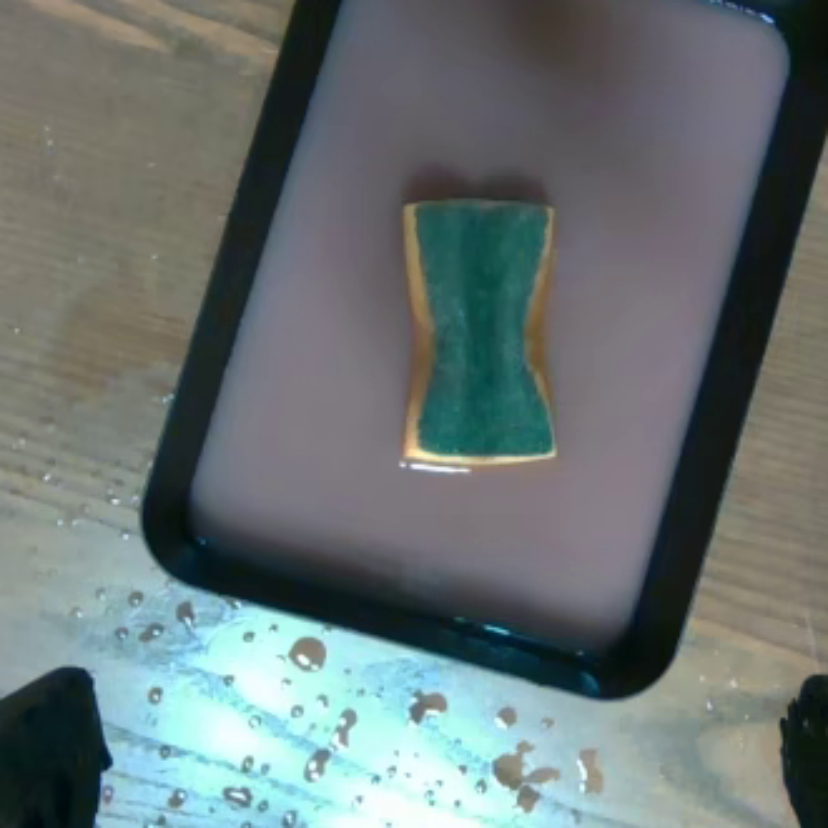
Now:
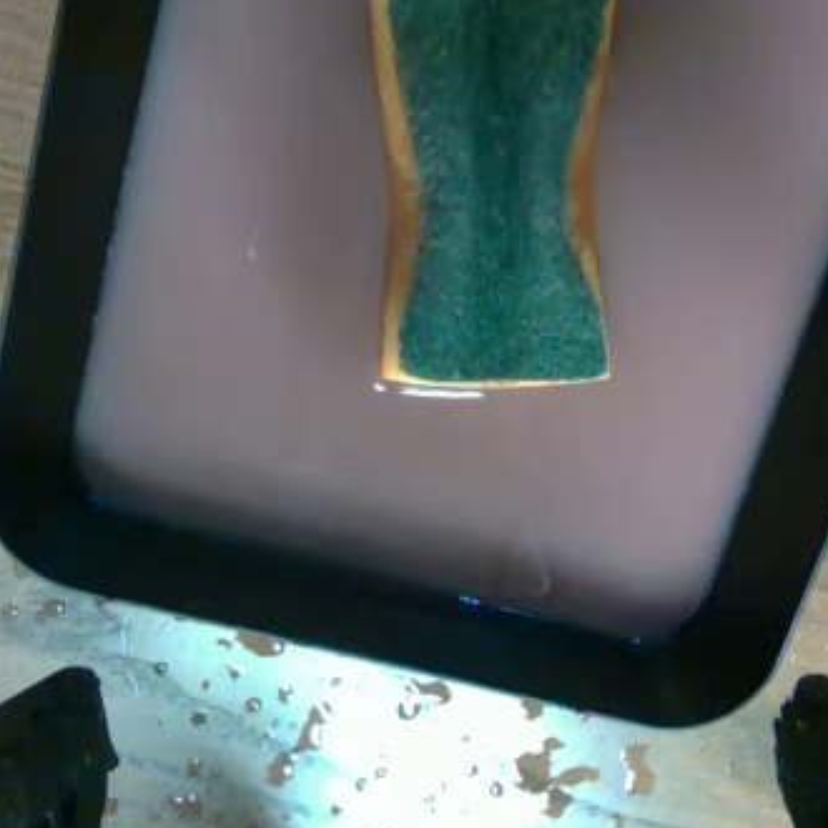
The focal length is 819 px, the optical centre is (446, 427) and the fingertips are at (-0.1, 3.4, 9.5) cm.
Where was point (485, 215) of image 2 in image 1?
[473, 350]
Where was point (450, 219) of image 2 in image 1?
[451, 351]
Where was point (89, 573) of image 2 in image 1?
[203, 582]
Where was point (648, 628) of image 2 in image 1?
[591, 644]
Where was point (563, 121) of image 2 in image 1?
[521, 294]
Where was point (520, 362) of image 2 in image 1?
[496, 443]
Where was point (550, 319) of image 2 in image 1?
[515, 416]
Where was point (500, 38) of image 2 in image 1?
[483, 246]
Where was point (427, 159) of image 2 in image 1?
[438, 315]
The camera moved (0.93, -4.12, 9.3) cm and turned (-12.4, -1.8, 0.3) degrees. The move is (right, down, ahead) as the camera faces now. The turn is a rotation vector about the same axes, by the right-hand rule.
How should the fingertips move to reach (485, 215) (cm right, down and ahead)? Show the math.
Match in image 1: (473, 350)
Lens distortion: small
Corrected for the turn = (473, 350) rotated by (12.4, 1.8, -0.3) degrees = (500, 164)
Shift in y = 164 - 215 = -51 px
Pixels from centre = 164 - 427 = -263 px
Depth = (focal length * move down - pixels from centre * move ahead) / shift = (819 * (-4.12) - (-263) * 9.3) / (-51) = (-3374.28 - (-2445.9)) / (-51) = -928.38 / (-51) = 18.2 cm
Right of the camera = (x - centre x) * depth / focal length = (485 - 446) * 18.2 / 819 = 0.9 cm
Down from the camera = (y - centre y) * depth / focal length = (215 - 427) * 18.2 / 819 = -4.7 cm
Offset = (right, down, depth) - fingertips = (0.9, -4.7, 18.2) - (-0.1, 3.4, 9.5) = (1.0, -8.1, 8.7) cm
Is that point where the fingertips would close? no
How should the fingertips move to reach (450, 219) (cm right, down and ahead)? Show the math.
Match in image 1: (451, 351)
Lens distortion: small
Corrected for the turn = (451, 351) rotated by (12.4, 1.8, -0.3) degrees = (477, 165)
Shift in y = 165 - 219 = -54 px
Pixels from centre = 165 - 427 = -262 px
Depth = (focal length * move down - pixels from centre * move ahead) / shift = (819 * (-4.12) - (-262) * 9.3) / (-54) = (-3374.28 - (-2436.6)) / (-54) = -937.68 / (-54) = 17.4 cm
Right of the camera = (x - centre x) * depth / focal length = (450 - 446) * 17.4 / 819 = 0.1 cm
Down from the camera = (y - centre y) * depth / focal length = (219 - 427) * 17.4 / 819 = -4.4 cm
Offset = (right, down, depth) - fingertips = (0.1, -4.4, 17.4) - (-0.1, 3.4, 9.5) = (0.2, -7.8, 7.9) cm
Is that point where the fingertips would close? no
